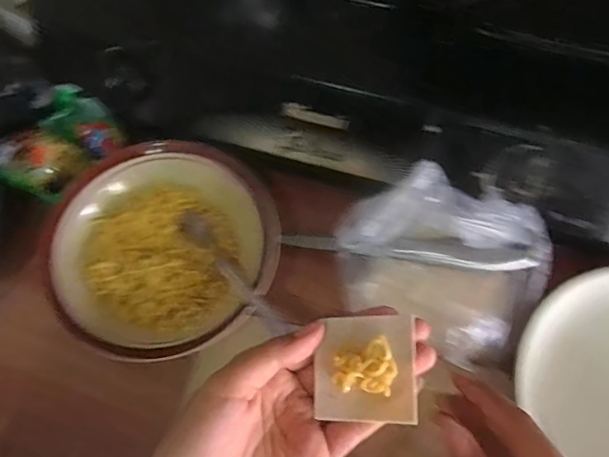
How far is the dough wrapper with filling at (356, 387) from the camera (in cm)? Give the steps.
Endpoints: (365, 316), (365, 422)
True size ≈ 5.1 cm
Apparent size = 422 − 316 = 106 px
Focal length ≈ 480 px
Depth = focal length × true size ÷ apparent size = 480 × 5.1 ÷ 106 = 23.1 cm
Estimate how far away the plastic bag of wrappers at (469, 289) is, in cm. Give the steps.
Endpoints: (344, 216), (536, 305)
True size ≈ 16.1 cm
Apparent size = √((536 − 344)² + (305 − 216)²) = 212 px
Depth = focal length × true size ÷ apparent size = 480 × 16.1 ÷ 212 = 36.5 cm
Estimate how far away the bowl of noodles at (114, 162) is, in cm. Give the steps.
Endpoints: (39, 251), (280, 251)
True size ≈ 19.5 cm
Apparent size = 280 − 39 = 241 px
Depth = focal length × true size ÷ apparent size = 480 × 19.5 ÷ 241 = 38.8 cm
